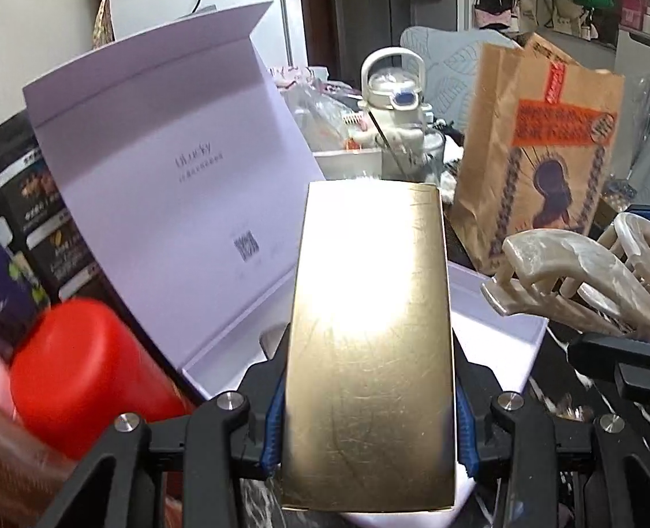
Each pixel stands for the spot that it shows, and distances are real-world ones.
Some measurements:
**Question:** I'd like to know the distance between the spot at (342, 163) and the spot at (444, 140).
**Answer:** Approx. 6.2 inches.

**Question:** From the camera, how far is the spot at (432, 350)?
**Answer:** Approx. 3.5 inches.

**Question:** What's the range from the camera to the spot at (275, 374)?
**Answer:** Approx. 3.6 inches.

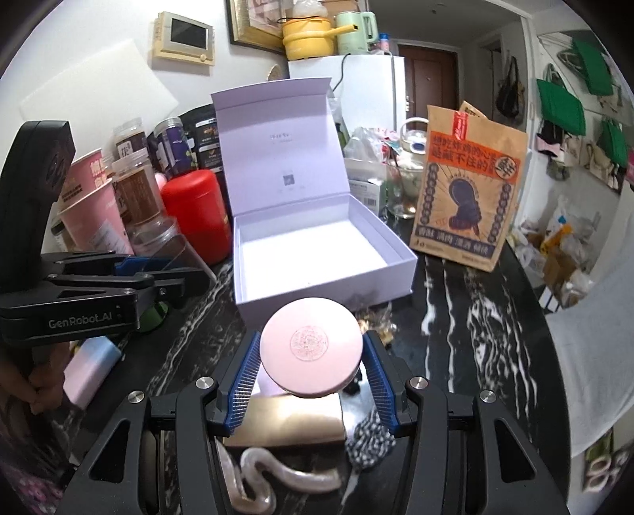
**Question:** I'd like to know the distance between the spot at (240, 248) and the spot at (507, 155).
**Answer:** Approx. 16.7 inches.

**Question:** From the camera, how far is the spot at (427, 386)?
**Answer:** Approx. 2.8 inches.

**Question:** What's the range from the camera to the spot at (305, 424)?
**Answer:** Approx. 6.5 inches.

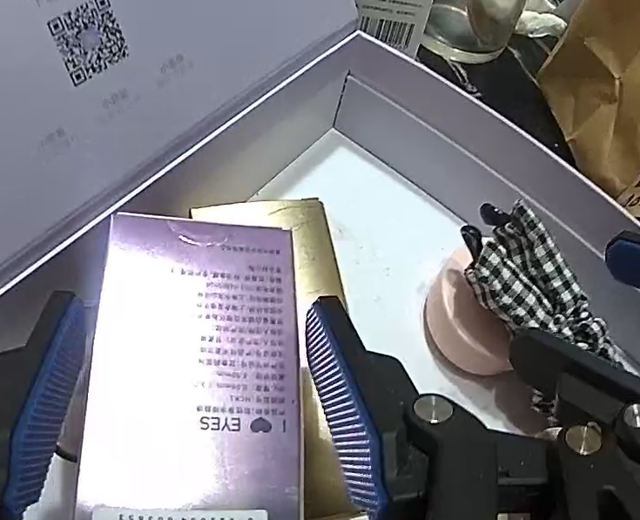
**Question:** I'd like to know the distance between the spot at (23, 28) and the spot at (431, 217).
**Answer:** Approx. 7.0 inches.

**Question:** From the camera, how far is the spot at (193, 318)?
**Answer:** Approx. 4.9 inches.

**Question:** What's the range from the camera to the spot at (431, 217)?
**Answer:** Approx. 9.0 inches.

